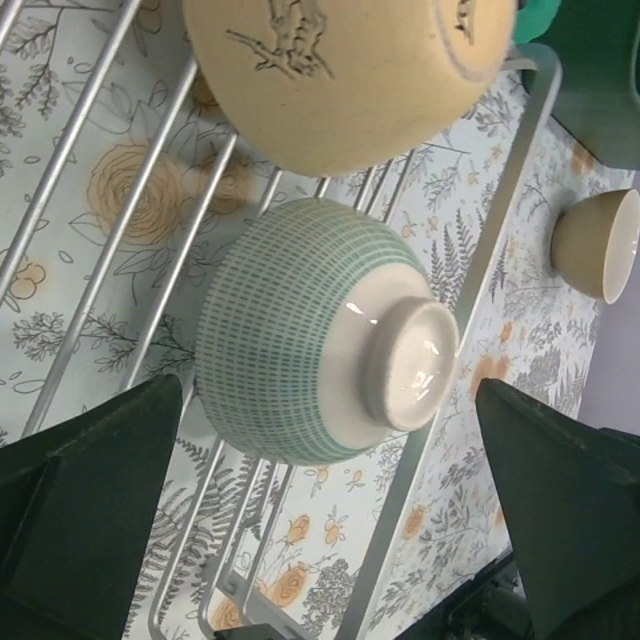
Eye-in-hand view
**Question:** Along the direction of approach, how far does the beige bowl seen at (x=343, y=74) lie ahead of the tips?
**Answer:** 0.064m.

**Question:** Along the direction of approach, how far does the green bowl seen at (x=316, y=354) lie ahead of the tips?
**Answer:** 0.012m.

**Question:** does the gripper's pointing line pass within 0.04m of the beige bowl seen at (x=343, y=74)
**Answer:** No.

